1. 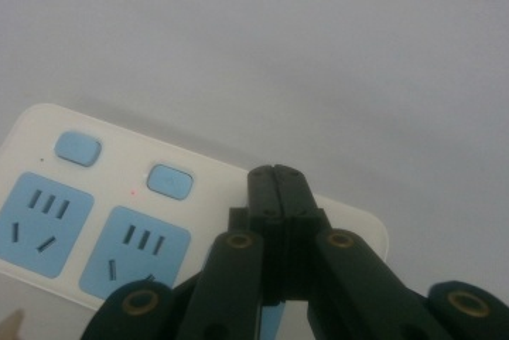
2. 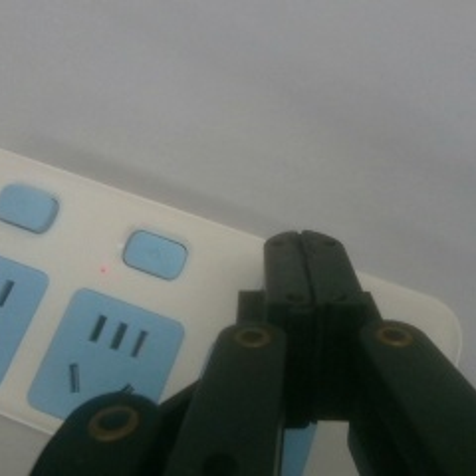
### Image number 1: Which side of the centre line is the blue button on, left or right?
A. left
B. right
A. left

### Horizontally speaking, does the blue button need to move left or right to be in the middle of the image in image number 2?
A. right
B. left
A. right

